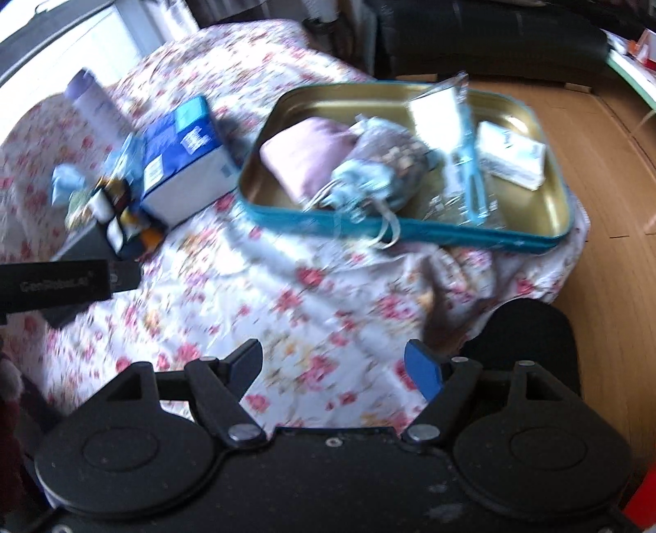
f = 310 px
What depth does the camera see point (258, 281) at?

About 9.2 in.

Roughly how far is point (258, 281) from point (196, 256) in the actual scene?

~3.2 in

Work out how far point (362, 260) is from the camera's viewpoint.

9.4 in.

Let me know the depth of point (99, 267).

Looks like 4.2 in.

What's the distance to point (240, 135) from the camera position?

Its depth is about 13.1 in.

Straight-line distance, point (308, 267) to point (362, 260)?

Estimated: 1.7 in.

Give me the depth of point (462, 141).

That's 9.8 in.

